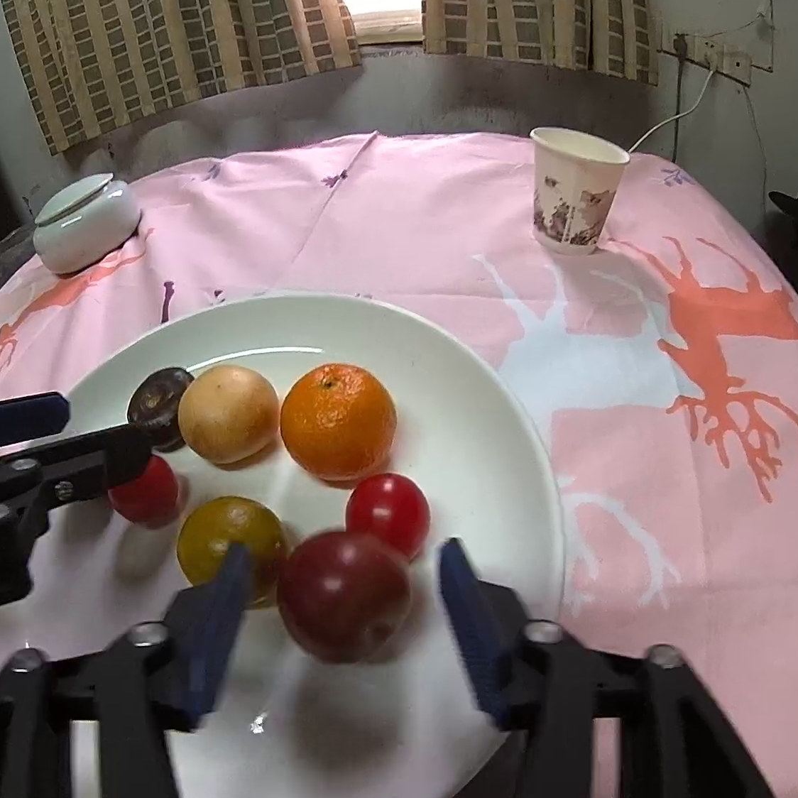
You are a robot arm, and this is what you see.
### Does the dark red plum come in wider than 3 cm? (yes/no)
Yes.

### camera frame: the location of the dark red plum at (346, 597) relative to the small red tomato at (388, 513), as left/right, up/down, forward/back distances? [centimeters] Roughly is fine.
Left 1 cm, down 2 cm, back 3 cm.

